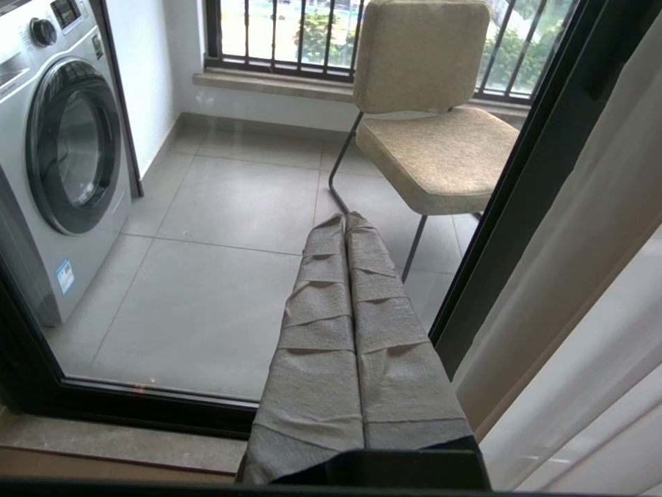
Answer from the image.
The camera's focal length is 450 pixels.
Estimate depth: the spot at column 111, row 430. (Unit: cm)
106.4 centimeters
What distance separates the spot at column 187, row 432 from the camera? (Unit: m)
1.081 meters
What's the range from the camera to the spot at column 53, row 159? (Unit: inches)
41.7 inches
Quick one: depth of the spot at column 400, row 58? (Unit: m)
1.571 meters
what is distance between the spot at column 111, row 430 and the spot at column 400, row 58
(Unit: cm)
144.5 centimeters
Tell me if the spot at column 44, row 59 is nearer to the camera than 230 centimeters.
yes
